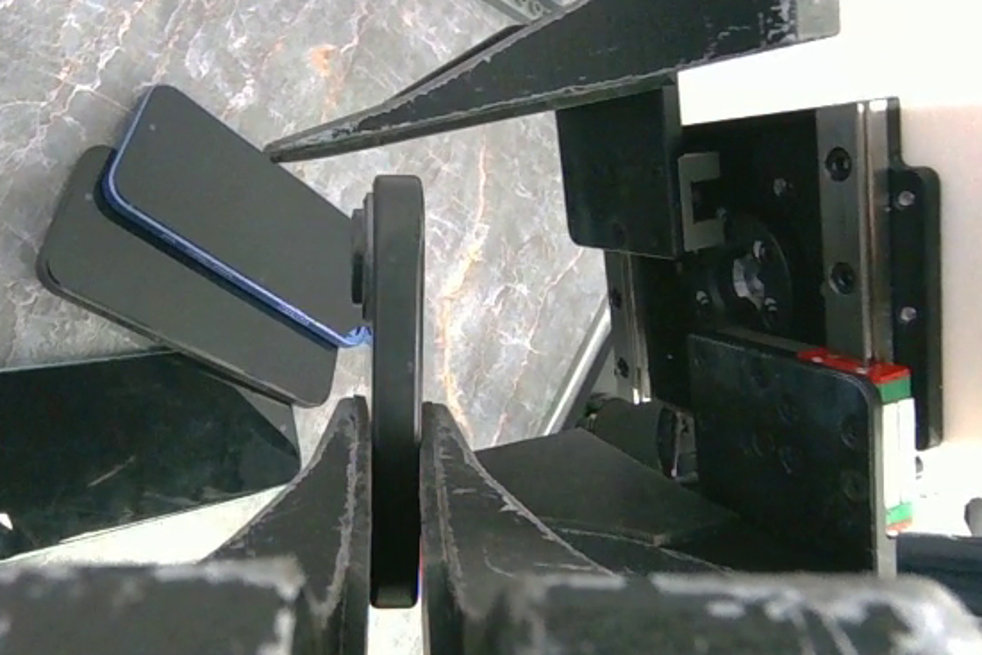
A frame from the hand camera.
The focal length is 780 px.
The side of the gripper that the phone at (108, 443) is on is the left.
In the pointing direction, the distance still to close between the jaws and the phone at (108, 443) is 8 cm.
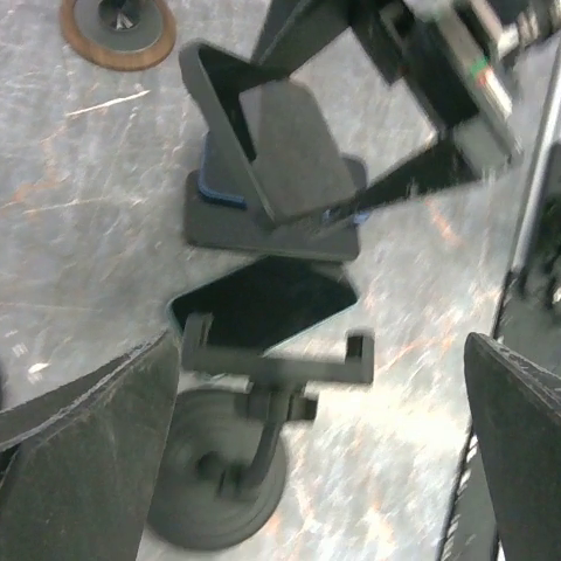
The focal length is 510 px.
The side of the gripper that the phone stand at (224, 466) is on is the left.
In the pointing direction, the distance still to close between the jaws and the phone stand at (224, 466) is 4 cm.
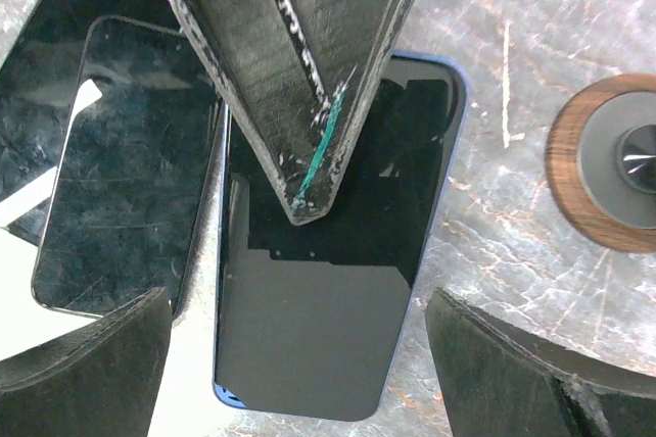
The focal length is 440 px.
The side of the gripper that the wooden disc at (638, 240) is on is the right.
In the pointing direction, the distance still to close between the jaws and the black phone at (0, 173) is 8 cm.
